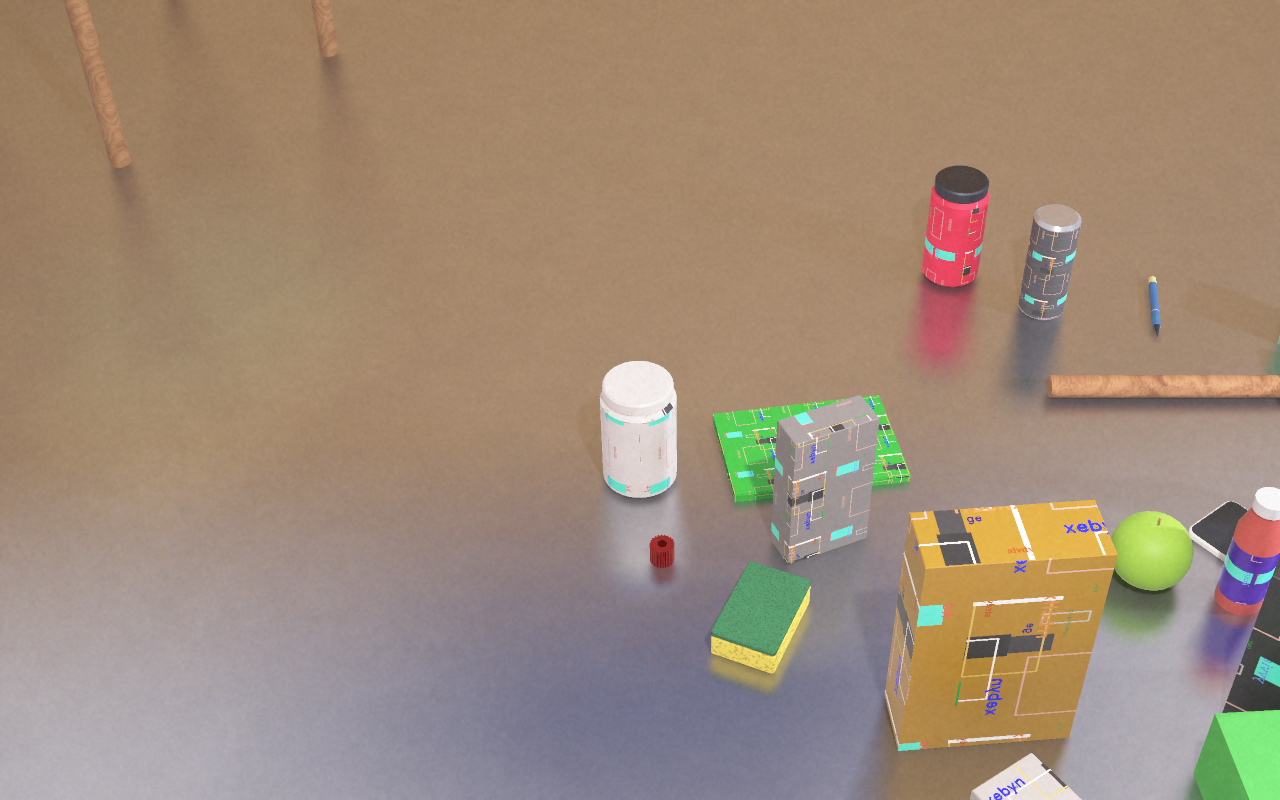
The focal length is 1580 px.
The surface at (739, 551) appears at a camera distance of 1.59 m.
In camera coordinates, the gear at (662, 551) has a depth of 1.56 m.
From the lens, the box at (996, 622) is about 1.29 m away.
